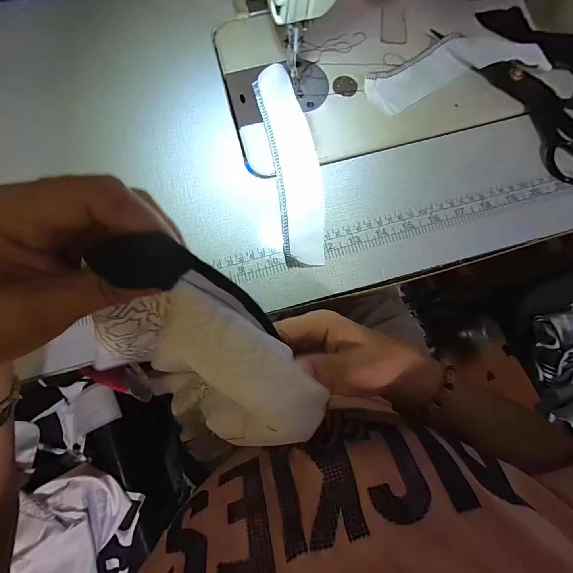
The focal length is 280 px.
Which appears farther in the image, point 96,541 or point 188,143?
point 96,541

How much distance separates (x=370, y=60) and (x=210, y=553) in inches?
16.99

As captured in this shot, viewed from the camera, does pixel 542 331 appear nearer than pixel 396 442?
No

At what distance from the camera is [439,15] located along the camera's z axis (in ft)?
0.953

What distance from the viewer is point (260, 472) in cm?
22.4

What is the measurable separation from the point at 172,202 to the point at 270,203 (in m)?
0.089

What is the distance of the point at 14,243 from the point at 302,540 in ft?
0.712

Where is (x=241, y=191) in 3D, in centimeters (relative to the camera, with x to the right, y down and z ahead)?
(-4.2, -8.9, 26.3)

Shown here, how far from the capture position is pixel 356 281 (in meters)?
0.249

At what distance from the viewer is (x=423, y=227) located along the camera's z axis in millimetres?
259

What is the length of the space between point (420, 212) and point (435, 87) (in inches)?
5.08

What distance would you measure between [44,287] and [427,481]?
242 millimetres

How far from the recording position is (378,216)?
0.259 meters

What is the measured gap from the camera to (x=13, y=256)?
0.101 metres

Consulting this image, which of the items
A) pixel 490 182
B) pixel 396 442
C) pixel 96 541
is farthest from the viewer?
pixel 96 541

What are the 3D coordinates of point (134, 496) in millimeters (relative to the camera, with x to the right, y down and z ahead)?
(-256, 353, 473)

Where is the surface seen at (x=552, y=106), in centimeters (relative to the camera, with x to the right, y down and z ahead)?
(25.1, -17.0, 26.6)

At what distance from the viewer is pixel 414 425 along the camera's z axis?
23.4 centimetres

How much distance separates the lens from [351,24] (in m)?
0.288

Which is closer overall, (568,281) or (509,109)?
(509,109)

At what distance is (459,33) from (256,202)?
0.867 ft

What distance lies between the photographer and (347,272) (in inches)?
9.87

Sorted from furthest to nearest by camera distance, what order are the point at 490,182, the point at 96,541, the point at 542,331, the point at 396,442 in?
the point at 542,331
the point at 96,541
the point at 490,182
the point at 396,442
